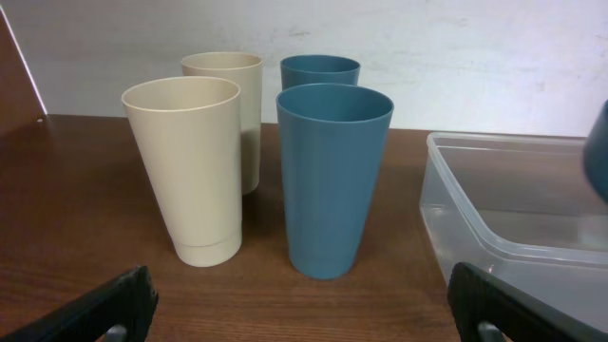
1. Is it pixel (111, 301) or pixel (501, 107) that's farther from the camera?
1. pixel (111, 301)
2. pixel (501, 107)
2
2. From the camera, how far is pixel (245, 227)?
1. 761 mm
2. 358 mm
2
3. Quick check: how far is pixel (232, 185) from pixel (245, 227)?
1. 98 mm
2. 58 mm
1
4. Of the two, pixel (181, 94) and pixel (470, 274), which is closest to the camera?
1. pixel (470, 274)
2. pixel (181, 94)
1
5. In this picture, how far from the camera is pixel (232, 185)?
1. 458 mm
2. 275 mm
2
